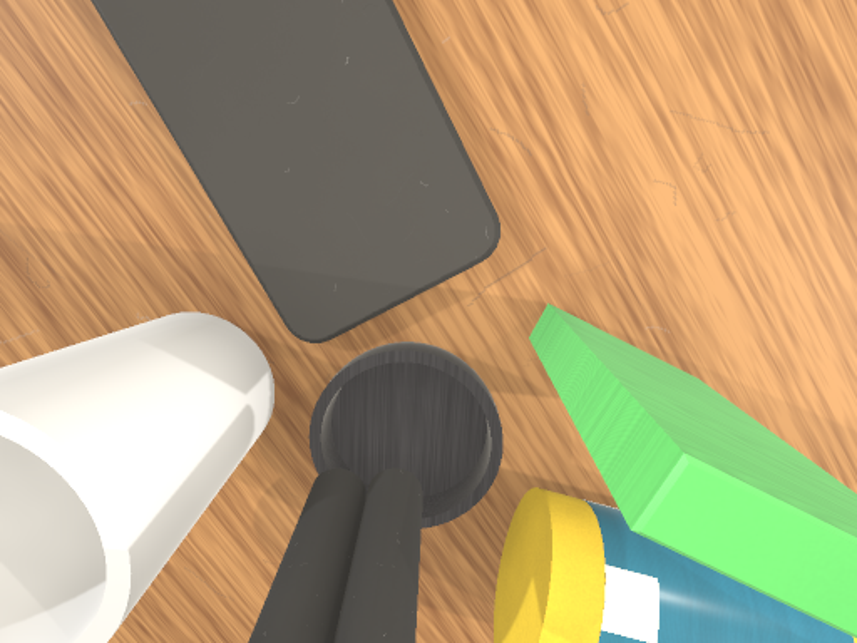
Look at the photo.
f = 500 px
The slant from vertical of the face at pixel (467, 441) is 90 deg.
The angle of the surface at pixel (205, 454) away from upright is 2 deg.
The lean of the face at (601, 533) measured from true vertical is 14 deg.
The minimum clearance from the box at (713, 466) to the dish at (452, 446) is 0.020 meters.
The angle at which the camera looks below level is 76 deg.
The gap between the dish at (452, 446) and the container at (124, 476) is 0.017 meters.
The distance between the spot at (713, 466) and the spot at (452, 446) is 0.115 meters.
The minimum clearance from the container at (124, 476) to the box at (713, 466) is 0.087 meters.
